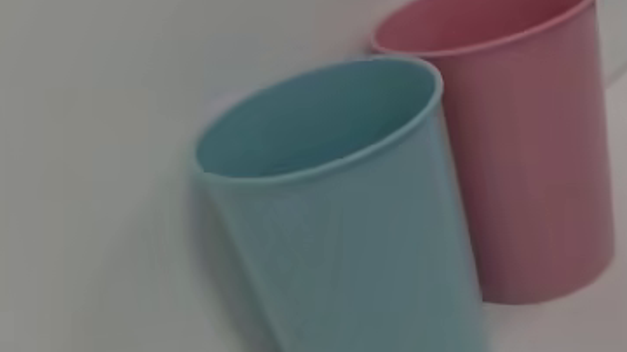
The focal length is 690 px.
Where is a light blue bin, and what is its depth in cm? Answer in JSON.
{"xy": [359, 253], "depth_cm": 39.5}
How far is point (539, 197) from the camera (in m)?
0.491
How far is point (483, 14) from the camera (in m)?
0.573
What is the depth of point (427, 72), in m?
0.429
